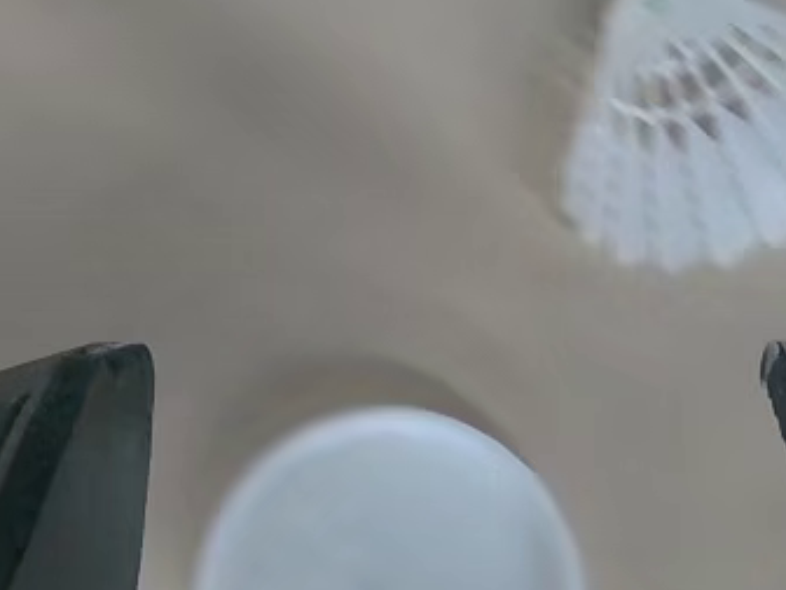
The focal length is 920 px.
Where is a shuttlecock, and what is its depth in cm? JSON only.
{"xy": [735, 122], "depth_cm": 20.8}
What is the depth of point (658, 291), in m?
0.195
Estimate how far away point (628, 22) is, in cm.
21.4
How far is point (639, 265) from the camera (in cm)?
19.8
